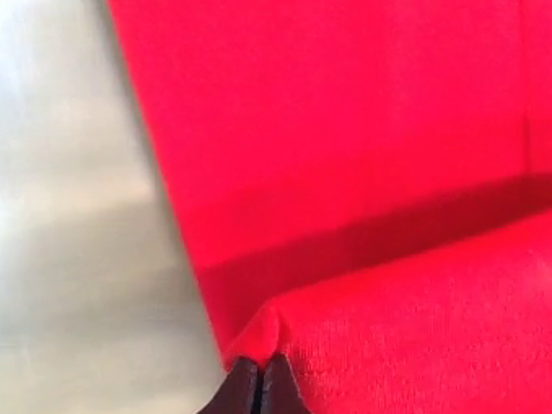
In this picture, how far from the camera is the spot at pixel <199, 140>? Use meters. Round it. Reply in plain English. Answer: Roughly 0.17 m from the viewpoint.
Would you say the spot at pixel <75, 90> sits under 0.3 m away from the camera? Answer yes or no. Answer: Yes
What's the distance to the spot at pixel <355, 194> from the camera position? Use meters. Round it. Reply in plain English. Answer: 0.18 m, roughly.
Tell me: the spot at pixel <411, 302> or the spot at pixel <445, 170>, which is nearer the camera? Reply in plain English. Answer: Should be the spot at pixel <411, 302>.
